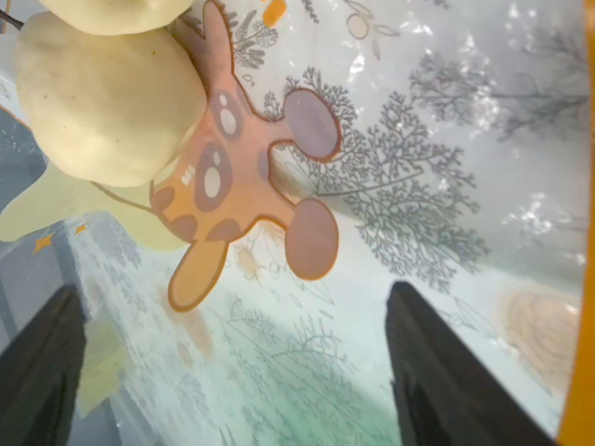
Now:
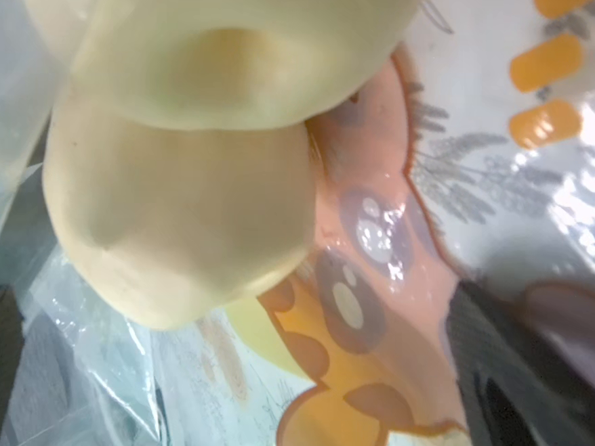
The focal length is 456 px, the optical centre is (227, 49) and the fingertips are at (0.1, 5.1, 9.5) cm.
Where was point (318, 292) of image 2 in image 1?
[194, 184]
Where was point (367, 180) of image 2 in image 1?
[219, 82]
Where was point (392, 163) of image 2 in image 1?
[226, 63]
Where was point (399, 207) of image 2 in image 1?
[233, 93]
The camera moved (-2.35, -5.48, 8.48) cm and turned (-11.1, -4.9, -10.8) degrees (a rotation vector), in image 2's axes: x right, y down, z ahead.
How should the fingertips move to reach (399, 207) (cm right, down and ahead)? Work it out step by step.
Same point in image 1: (233, 93)
Lens distortion: small
Corrected for the turn = (233, 93) rotated by (11.1, 4.9, 10.8) degrees = (272, 9)
Parallax in y = 9 - 207 = -198 px
Pixels from centre = 9 - 49 = -40 px
Depth = (focal length * move down - pixels from centre * move ahead) / parallax = (456 * (-5.48) - (-40) * 8.48) / (-198) = (-2498.88 - (-339.2)) / (-198) = -2159.68 / (-198) = 10.9 cm
Right of the camera ≈ 4.1 cm
Down from the camera ≈ 3.5 cm
Offset = (right, down, depth) - fingertips = (4.1, 3.5, 10.9) - (0.1, 5.1, 9.5) = (4.0, -1.6, 1.4) cm
Between the fingers? no
